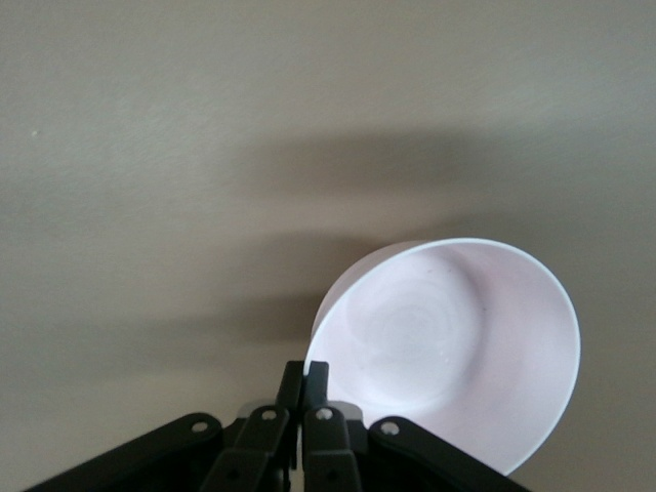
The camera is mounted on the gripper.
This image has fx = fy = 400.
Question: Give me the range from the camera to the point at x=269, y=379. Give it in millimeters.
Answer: I'd say 228 millimeters.

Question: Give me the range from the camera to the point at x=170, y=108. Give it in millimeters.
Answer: I'd say 193 millimeters.

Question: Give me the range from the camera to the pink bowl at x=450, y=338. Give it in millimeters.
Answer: I'd say 200 millimeters.

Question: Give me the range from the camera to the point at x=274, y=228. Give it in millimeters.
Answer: I'd say 210 millimeters.

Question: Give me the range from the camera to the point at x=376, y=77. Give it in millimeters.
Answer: I'd say 197 millimeters.

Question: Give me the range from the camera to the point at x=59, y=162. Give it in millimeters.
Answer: I'd say 194 millimeters.

